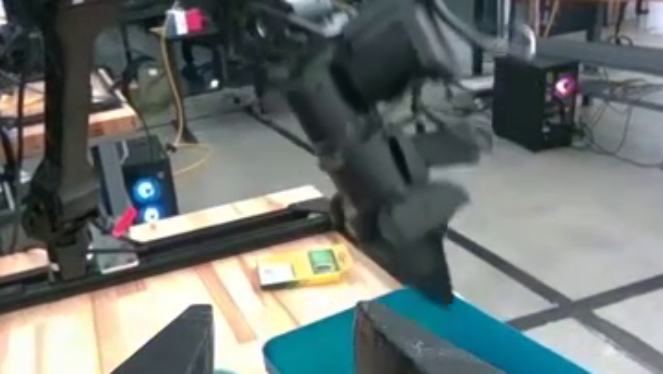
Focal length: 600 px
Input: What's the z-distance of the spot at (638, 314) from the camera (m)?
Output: Approx. 2.133 meters.
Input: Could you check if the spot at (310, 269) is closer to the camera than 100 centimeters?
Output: Yes.
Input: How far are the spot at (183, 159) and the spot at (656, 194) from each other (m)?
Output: Approx. 2.695 meters.
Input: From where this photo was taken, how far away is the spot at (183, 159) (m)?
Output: Approx. 4.033 meters.
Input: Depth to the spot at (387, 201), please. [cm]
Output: Approx. 42.0 centimeters.
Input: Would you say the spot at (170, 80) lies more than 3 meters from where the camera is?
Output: Yes.
